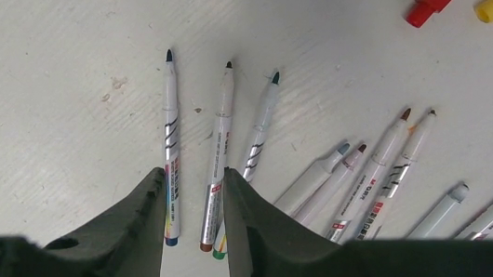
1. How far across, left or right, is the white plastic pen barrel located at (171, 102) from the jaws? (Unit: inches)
0.6 inches to the left
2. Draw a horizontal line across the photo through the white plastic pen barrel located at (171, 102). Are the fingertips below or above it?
below
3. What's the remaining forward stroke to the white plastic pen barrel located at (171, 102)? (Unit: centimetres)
7.5 centimetres
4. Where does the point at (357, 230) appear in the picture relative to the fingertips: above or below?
below
